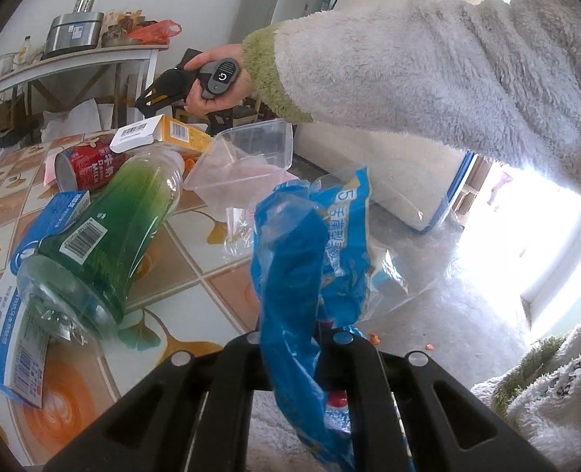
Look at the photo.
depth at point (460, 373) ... 627 millimeters
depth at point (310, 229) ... 81 millimeters
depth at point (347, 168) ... 1680 millimeters
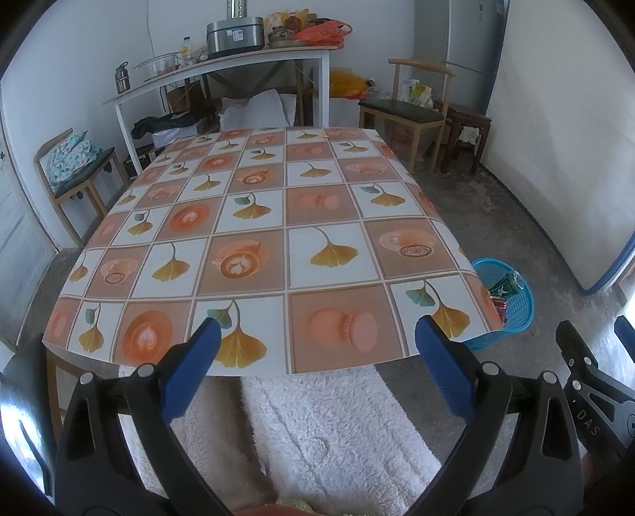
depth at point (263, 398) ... 187 millimeters
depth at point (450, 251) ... 269 millimeters
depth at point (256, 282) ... 242 millimeters
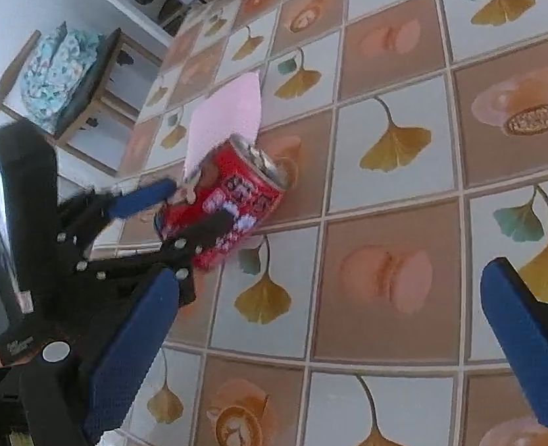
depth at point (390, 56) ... 288 millimeters
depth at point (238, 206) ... 275 millimeters
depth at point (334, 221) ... 267 millimeters
